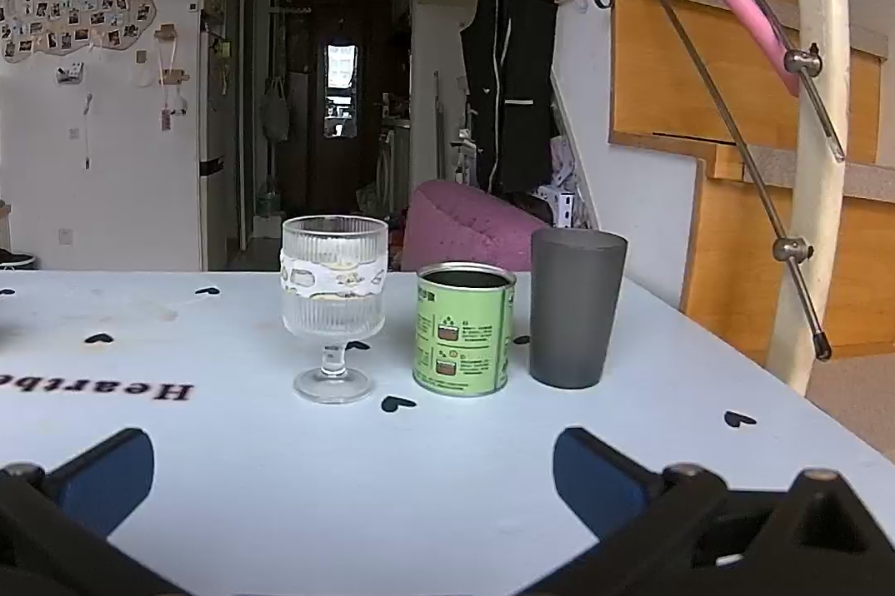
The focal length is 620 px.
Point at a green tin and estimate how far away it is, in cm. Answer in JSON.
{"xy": [463, 328], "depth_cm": 42.6}
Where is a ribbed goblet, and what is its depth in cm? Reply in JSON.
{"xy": [334, 303], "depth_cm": 40.3}
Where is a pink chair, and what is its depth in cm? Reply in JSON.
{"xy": [462, 225], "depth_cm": 111.6}
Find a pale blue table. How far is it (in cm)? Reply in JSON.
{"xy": [261, 451], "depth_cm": 36.4}
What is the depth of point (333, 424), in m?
0.40
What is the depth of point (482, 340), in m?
0.43
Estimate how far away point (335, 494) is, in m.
0.33
